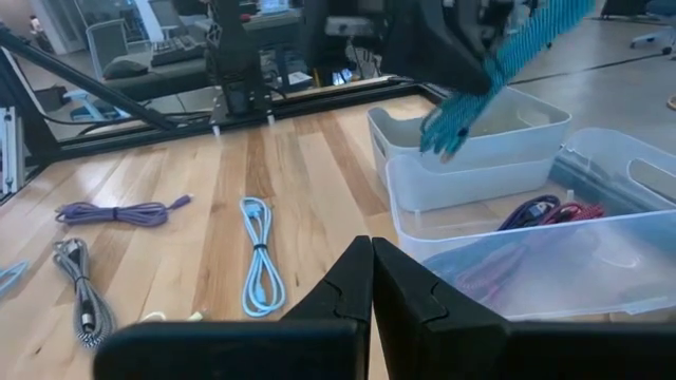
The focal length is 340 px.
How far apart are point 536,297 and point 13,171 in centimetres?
73.2

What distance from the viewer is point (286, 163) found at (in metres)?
0.518

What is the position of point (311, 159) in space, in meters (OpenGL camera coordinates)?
(-0.043, 0.047, -0.515)

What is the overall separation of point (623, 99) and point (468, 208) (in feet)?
9.887

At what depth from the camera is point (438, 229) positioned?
343mm

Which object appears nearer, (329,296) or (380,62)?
(329,296)

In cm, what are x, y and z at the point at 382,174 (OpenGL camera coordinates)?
(5.1, 2.0, -41.0)

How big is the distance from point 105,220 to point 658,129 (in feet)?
9.368

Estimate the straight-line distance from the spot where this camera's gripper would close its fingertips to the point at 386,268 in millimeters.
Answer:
26

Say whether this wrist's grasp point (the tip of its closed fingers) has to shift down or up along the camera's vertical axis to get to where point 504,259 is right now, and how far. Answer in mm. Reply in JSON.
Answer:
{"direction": "down", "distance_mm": 22}

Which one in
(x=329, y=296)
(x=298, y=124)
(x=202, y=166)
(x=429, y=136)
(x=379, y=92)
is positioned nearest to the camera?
(x=329, y=296)

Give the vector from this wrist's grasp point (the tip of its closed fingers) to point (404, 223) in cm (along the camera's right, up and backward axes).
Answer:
(5.6, -1.5, -25.2)

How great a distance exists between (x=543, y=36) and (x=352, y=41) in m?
0.119

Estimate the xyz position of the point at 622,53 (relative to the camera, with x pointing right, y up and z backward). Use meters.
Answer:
(2.867, 1.403, -3.463)

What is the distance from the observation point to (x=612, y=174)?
11.54 inches

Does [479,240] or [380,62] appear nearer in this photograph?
[479,240]

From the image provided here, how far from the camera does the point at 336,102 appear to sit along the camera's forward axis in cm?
69.7

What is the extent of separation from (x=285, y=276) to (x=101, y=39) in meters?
2.761

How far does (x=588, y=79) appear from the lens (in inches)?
117.66

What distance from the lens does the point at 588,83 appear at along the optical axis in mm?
2891

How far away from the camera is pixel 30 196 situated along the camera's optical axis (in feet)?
1.705

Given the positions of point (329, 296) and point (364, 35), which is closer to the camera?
point (329, 296)

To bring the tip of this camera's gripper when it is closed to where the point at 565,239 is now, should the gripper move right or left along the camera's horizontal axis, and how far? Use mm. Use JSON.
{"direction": "right", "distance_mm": 119}

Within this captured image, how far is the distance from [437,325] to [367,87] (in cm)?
72.6

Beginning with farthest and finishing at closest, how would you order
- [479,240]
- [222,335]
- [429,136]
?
1. [429,136]
2. [479,240]
3. [222,335]

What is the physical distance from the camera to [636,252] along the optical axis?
201 millimetres

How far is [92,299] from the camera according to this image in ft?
0.992
